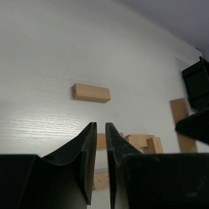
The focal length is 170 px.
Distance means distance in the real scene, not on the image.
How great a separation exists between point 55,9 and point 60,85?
0.591 feet

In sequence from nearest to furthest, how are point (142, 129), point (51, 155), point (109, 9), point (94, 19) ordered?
point (51, 155)
point (142, 129)
point (94, 19)
point (109, 9)

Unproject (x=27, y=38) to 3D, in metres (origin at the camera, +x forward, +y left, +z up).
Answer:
(0.300, 0.135, 0.116)

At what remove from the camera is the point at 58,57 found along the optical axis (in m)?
0.323

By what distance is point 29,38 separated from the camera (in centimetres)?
30.2

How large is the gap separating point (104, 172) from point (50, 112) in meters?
0.129

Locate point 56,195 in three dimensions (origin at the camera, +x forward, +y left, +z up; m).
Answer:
(0.051, 0.014, -0.027)

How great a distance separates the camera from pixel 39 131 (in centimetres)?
25.4

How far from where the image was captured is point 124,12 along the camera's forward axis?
0.529 meters

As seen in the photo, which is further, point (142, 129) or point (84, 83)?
point (142, 129)

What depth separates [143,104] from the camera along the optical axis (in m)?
0.419

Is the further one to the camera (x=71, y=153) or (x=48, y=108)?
(x=48, y=108)

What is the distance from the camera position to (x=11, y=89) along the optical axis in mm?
253

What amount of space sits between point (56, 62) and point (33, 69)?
0.153 feet

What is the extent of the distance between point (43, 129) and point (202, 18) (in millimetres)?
717

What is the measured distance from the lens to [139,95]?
1.388 feet

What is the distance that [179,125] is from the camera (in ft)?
0.627
